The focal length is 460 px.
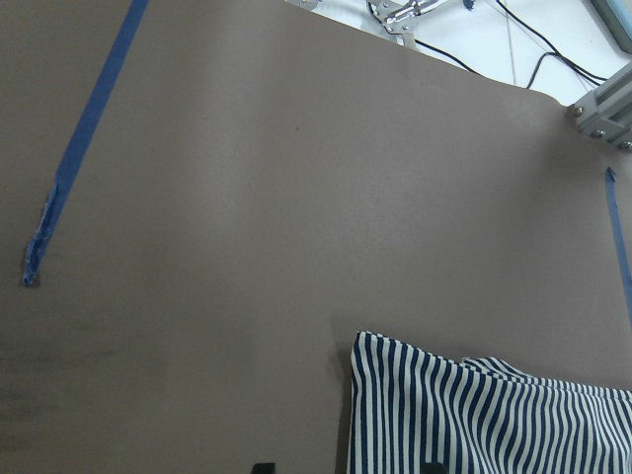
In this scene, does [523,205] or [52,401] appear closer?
[52,401]

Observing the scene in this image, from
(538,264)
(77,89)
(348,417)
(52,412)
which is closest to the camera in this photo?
(52,412)

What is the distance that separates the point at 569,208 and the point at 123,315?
33.5 cm

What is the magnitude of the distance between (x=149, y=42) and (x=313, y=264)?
180 mm

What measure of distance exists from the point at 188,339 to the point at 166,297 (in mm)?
25

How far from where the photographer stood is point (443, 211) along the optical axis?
32.4 centimetres

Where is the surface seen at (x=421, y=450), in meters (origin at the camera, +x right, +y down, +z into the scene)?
(0.057, 0.116, 0.252)

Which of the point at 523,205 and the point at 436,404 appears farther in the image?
the point at 523,205

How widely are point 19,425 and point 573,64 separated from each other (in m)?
0.75

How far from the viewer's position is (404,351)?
0.26 metres

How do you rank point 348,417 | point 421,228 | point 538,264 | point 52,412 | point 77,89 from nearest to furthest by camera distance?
point 52,412, point 348,417, point 77,89, point 421,228, point 538,264

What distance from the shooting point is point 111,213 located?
247mm

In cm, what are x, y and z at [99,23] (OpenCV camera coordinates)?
(-13.8, -13.8, 29.2)

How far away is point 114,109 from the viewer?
0.27m

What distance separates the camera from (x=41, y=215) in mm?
235

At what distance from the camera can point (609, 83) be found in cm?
37.9

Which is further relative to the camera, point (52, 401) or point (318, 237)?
point (318, 237)

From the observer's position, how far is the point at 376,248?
0.965 feet

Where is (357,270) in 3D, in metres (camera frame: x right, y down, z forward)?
(0.026, 0.019, 0.284)

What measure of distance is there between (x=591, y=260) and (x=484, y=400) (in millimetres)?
159

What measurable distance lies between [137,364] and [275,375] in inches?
2.70

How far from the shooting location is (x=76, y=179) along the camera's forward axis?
0.814 ft

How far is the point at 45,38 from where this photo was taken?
0.28 m
